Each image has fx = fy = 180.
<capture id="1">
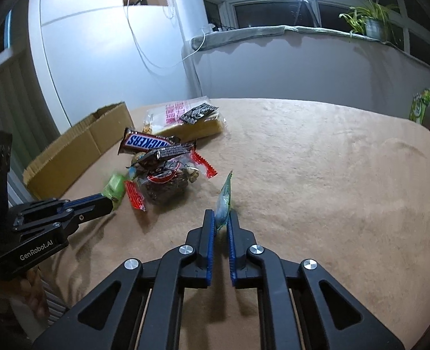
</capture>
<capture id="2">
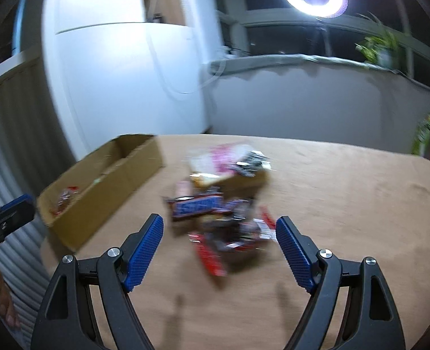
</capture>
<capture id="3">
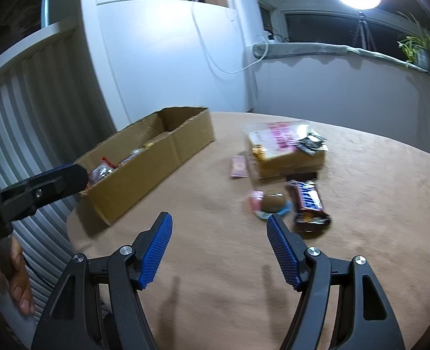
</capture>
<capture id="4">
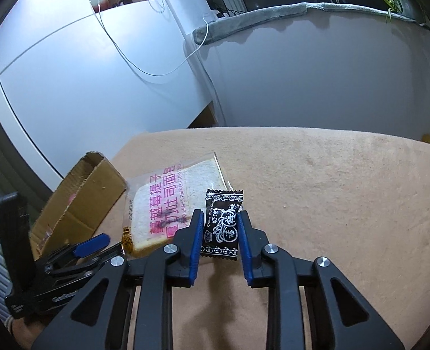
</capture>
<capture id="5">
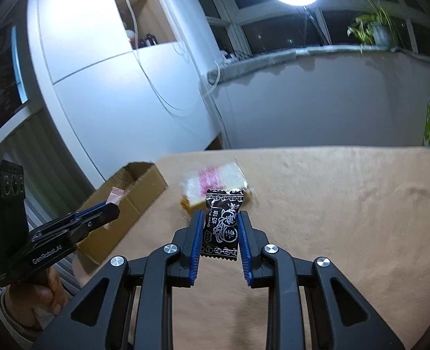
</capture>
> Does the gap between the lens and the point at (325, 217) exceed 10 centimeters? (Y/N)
Y
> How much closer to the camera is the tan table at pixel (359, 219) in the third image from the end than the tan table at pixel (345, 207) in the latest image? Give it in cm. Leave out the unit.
5.4
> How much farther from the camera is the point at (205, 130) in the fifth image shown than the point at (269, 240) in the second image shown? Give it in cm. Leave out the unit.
65.3
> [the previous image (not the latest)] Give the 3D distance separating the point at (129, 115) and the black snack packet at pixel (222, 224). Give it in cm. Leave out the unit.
44.8
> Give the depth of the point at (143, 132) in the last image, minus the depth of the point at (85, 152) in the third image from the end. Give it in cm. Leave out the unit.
15.5
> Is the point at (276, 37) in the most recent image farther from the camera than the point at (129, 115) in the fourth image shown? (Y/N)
Y
